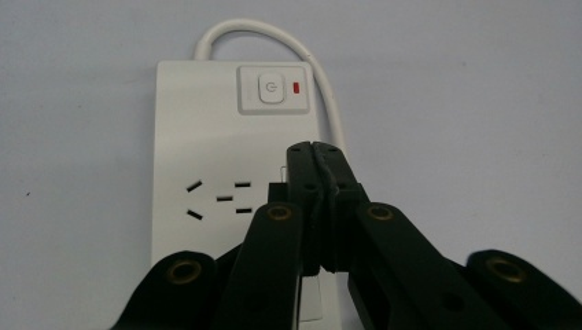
- the switch located at 272,87_width: 1.3 cm
- measured depth of the power strip located at 236,112: 15.7 cm
- est. distance the switch located at 272,87 to the power strip located at 236,112: 2.4 cm
